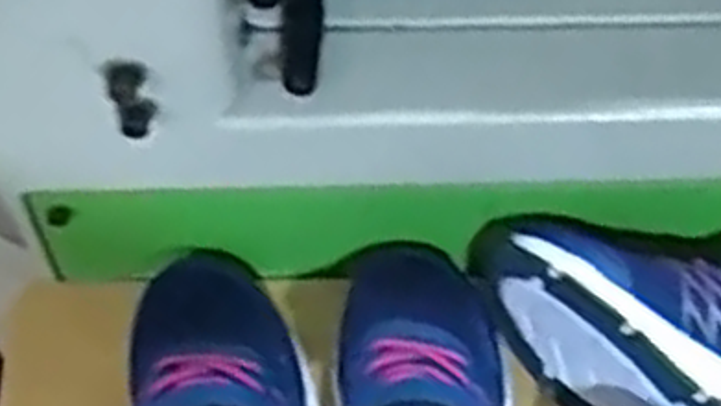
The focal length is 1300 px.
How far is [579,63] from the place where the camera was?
550mm

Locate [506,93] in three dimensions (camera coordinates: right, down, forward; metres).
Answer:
(0.061, -0.045, 0.542)

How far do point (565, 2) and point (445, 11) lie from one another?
53mm

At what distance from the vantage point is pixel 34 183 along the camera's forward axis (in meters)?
0.56

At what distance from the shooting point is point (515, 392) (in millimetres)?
592

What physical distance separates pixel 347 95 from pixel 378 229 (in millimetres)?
99

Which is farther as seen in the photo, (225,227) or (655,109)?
(225,227)

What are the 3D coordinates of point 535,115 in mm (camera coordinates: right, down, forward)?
(72, -36, 535)

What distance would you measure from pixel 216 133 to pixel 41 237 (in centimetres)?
11.7

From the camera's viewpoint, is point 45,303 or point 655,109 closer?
point 655,109

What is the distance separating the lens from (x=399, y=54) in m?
0.55

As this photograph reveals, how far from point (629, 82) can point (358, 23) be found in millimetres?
116

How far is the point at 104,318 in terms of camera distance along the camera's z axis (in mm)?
622

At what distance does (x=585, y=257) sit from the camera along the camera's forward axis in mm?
553

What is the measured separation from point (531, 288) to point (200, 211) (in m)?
0.16

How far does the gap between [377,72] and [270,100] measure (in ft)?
0.15

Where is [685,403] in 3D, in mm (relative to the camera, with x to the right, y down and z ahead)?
(138, 85, 546)

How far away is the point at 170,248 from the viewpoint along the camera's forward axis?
2.006ft

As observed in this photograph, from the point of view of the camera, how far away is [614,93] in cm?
54.2

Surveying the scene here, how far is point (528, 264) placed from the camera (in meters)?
0.56
